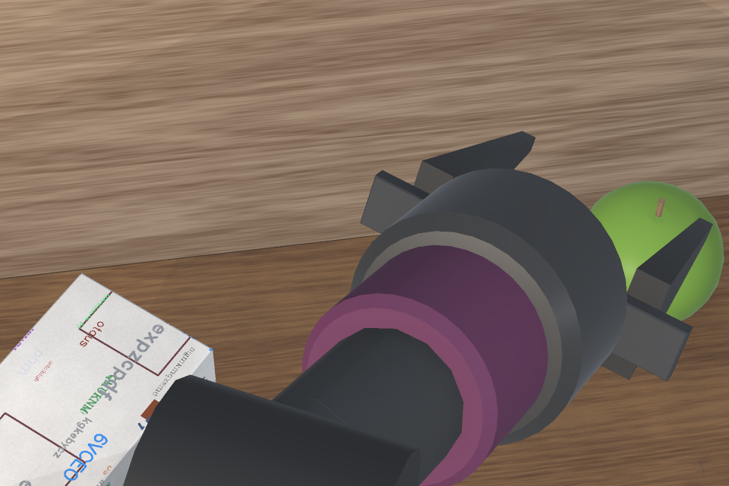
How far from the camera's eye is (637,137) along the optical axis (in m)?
1.117

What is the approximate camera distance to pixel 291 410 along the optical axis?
46.1 cm

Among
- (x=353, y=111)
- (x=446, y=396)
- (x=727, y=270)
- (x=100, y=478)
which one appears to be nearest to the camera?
(x=446, y=396)

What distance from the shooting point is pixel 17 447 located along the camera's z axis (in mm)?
715

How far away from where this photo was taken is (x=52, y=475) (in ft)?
2.325

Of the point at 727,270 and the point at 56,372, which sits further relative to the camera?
the point at 727,270

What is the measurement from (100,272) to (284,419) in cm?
41.6

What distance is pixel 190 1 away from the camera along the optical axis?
0.965 m

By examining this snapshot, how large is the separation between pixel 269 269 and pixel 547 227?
322mm

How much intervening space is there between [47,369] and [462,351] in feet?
0.901

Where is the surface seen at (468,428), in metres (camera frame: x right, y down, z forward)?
(0.028, 0.050, 0.512)

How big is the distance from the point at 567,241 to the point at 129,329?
249 millimetres

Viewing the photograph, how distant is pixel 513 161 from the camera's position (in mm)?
662

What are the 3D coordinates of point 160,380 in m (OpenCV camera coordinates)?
(-0.078, 0.053, 0.733)

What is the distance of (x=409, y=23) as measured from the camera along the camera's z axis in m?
1.004

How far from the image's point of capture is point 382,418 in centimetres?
47.8

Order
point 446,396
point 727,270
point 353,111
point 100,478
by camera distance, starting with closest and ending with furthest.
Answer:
1. point 446,396
2. point 100,478
3. point 727,270
4. point 353,111

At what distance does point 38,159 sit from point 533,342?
1.877 feet

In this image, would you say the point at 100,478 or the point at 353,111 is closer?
the point at 100,478

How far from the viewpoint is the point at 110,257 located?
1.136 meters

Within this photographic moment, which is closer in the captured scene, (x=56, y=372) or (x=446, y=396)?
(x=446, y=396)

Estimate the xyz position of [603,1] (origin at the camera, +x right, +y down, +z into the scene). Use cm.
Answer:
(12.7, -12.8, 101.3)

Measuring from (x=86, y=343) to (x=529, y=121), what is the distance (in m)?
0.416
